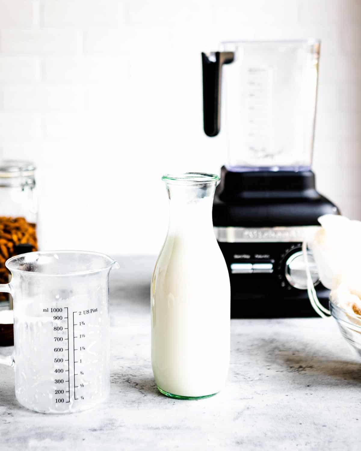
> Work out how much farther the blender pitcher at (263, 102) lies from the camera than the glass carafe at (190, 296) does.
1.2 feet
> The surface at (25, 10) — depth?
5.8 feet
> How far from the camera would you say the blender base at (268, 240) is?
4.1 feet
